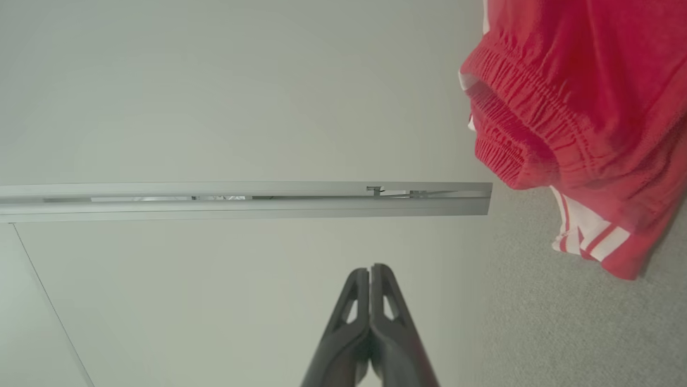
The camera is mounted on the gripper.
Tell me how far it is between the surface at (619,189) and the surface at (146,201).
approximately 79.0 cm
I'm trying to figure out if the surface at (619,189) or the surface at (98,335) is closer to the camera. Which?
the surface at (619,189)
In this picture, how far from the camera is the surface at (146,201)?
approximately 74.2 cm
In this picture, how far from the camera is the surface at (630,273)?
approximately 17.2 cm
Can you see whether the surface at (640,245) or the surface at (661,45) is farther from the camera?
the surface at (640,245)
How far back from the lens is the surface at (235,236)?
approximately 75.8 cm
